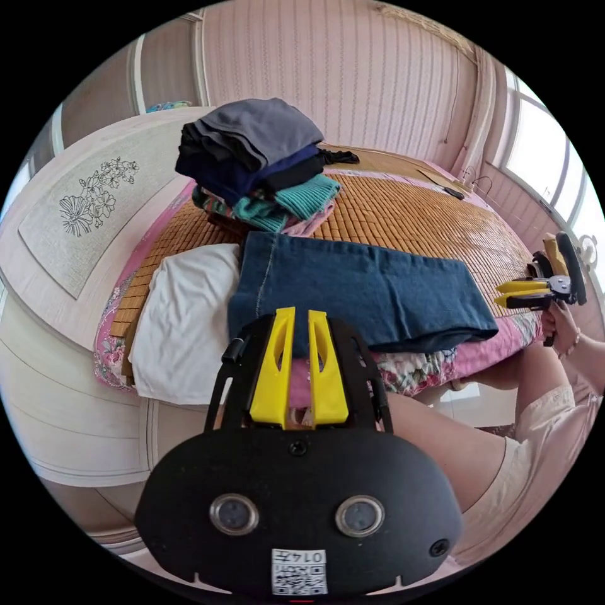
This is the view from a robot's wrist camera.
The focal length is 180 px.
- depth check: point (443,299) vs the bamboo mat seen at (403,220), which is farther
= bamboo mat seen at (403,220)
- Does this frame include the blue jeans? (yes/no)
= Yes.
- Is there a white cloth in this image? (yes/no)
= Yes.
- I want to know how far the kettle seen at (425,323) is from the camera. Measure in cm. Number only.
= No kettle in this image.
